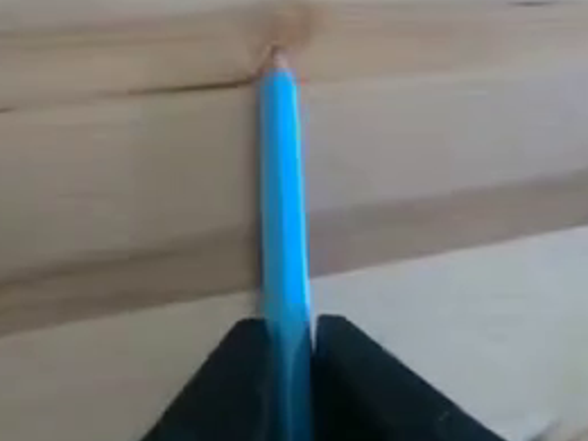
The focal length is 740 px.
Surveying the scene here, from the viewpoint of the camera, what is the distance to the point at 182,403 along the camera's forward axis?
7.5 centimetres

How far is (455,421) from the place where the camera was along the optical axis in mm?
72

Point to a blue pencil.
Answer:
(283, 245)

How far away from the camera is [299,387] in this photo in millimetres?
94

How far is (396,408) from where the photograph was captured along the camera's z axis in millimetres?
76

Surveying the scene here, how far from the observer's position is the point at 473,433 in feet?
0.23

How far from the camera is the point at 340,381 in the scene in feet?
0.28

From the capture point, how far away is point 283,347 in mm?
99

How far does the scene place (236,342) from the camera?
3.64 inches

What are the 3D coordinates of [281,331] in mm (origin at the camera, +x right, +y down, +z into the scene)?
(-2, 15, 103)
